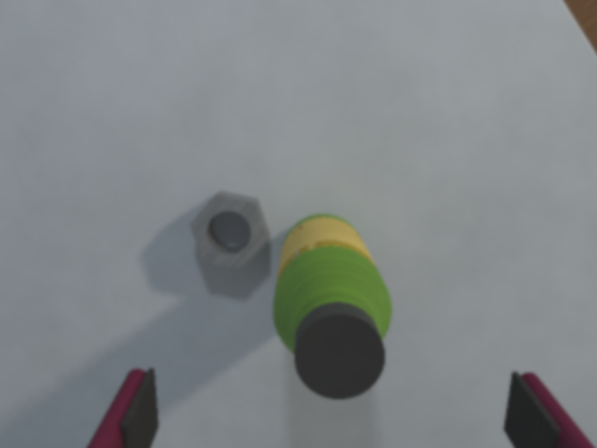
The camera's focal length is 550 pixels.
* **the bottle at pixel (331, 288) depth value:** 0.199 m.
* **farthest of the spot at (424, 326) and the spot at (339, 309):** The spot at (424, 326).
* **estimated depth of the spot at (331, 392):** 0.180 m.
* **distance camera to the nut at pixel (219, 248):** 0.311 m.
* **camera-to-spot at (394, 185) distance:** 0.318 m.
